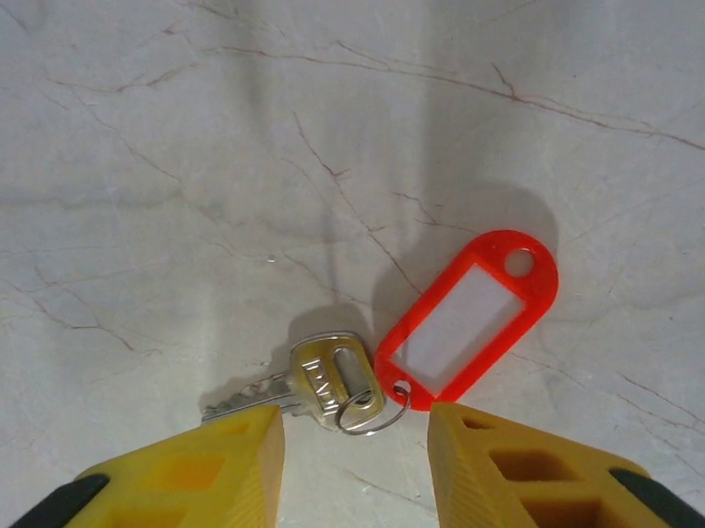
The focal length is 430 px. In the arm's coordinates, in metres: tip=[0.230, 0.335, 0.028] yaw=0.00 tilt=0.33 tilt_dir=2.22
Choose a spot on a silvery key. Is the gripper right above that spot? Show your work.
Silvery key: at (328, 376)
Going straight down, the gripper lands at: (365, 397)
Offset right in the picture ≈ -0.009 m
Offset up in the picture ≈ 0.005 m
Picture right, in the arm's axes = (cos(yaw), sin(yaw)) = (cos(0.00), sin(0.00)) = (1.000, 0.000)
Picture up, in the arm's axes = (-sin(yaw), cos(yaw)) = (0.000, 1.000)
Move = offset right × picture right + offset up × picture up = -0.009 × (1.000, 0.000) + 0.005 × (0.000, 1.000) = (-0.009, 0.005) m
Goal = tip + move = (0.230, 0.335) + (-0.009, 0.005) = (0.221, 0.340) m
Distance to move = √((-0.009)² + 0.005²) = 0.010 m
Lined up (within 0.02 m)? 0.010 < 0.02, so yes
